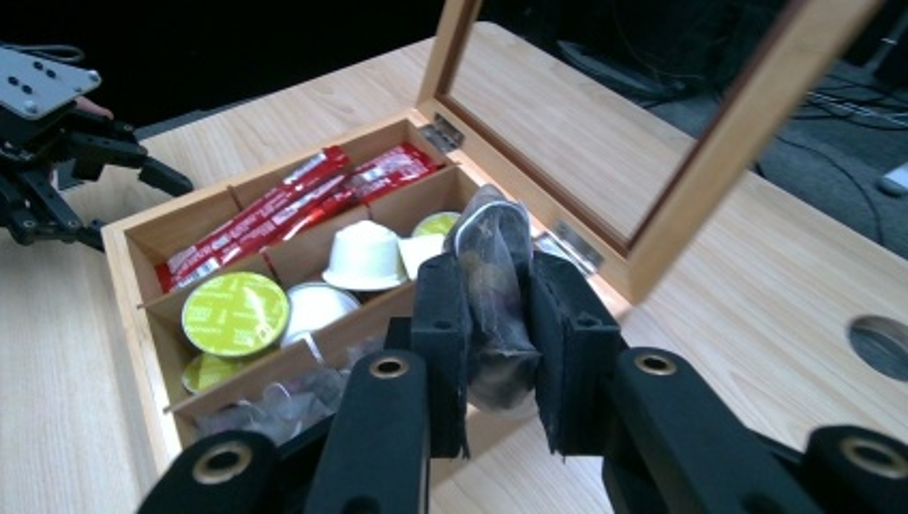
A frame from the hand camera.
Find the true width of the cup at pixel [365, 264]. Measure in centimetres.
4.1
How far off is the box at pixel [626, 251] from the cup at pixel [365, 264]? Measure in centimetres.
14.5
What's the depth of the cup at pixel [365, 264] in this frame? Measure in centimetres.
27.3
